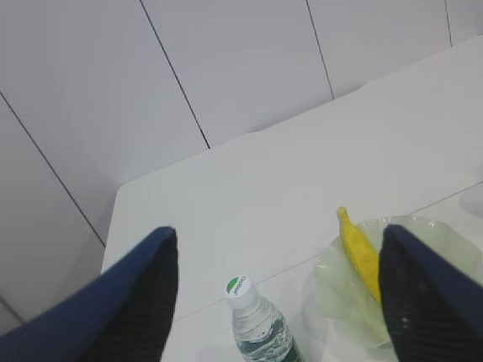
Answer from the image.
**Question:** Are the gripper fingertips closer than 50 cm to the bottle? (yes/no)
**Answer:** yes

